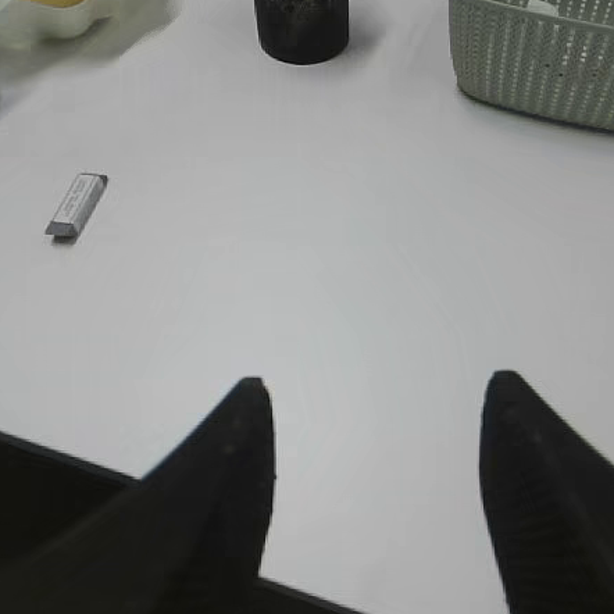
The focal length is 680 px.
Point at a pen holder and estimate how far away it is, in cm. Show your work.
Position in the image: (300, 13)
Edges: (257, 22), (347, 22)
Span in the image = 347 − 257 = 90 px
True span ≈ 7.1 cm
Depth = focal length × true span / span in the image = 680 × 7.1 / 90 = 53.6 cm
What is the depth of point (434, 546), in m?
0.320
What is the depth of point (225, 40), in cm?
56.6
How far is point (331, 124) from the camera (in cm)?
50.5
